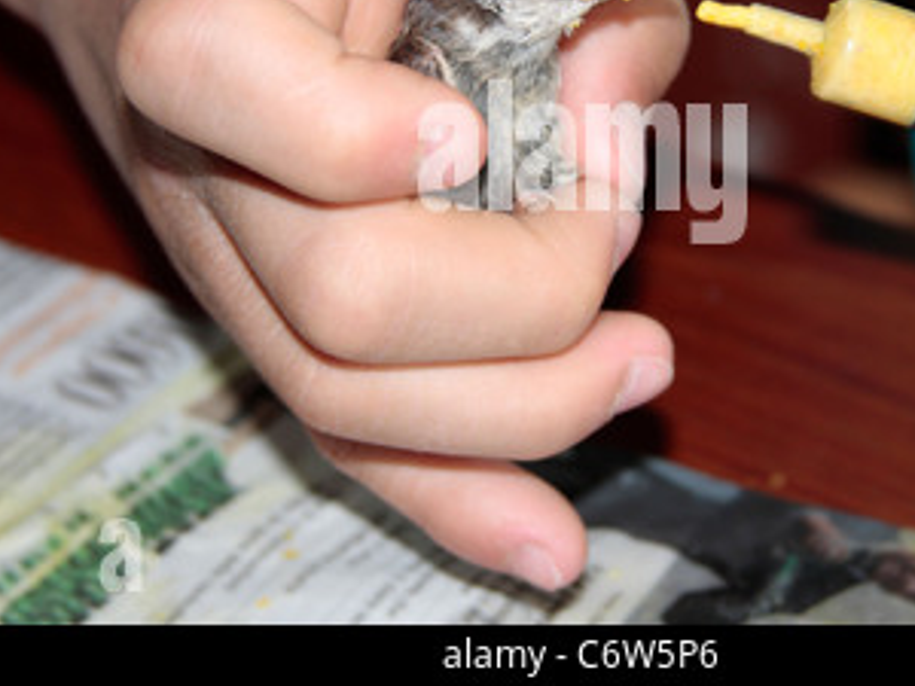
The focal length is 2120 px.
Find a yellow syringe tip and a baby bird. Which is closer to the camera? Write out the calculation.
Yellow syringe tip: at (767, 25), depth ~ 28.3 cm
Baby bird: at (516, 25), depth ~ 31.5 cm
Compare the depths: 28.3 < 31.5
Closer to the camera: yellow syringe tip
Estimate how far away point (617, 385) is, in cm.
30.7
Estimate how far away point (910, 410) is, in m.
0.36
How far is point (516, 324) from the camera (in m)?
0.29
